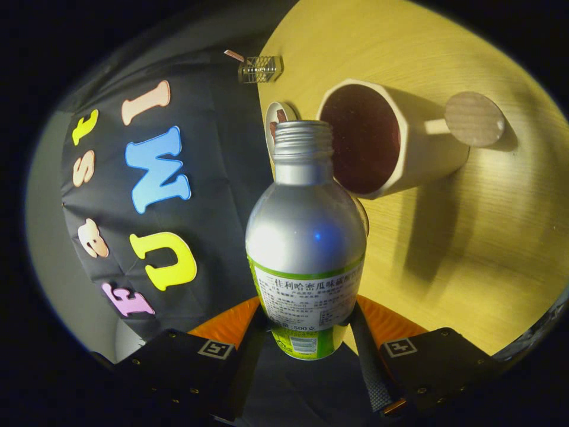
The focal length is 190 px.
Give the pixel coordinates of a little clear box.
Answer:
(261,69)

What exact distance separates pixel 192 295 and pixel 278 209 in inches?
34.99

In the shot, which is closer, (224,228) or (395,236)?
(395,236)

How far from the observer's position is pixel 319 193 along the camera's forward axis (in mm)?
83

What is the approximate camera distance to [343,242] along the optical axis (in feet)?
0.259

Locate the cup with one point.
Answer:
(392, 139)

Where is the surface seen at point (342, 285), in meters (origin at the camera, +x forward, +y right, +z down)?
(0.085, 0.028, 0.040)

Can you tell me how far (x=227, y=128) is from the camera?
673 mm

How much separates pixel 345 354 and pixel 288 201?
2.958 feet

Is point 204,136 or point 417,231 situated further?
point 204,136

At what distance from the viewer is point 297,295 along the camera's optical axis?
8.5cm

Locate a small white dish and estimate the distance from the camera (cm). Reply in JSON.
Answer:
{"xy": [272, 117], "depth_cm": 47.3}

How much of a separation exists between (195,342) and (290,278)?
6.5 centimetres

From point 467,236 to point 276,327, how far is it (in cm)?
19.9

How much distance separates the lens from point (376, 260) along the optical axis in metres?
0.285

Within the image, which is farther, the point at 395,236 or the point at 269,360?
the point at 269,360

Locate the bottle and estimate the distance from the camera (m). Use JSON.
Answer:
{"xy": [306, 237], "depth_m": 0.077}

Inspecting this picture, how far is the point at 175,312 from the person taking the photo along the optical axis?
2.400ft

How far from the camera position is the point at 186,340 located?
0.068m

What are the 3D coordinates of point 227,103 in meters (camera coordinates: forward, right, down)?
(0.646, -0.246, -0.509)

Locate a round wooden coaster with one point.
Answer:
(474, 118)

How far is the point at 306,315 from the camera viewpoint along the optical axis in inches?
3.56
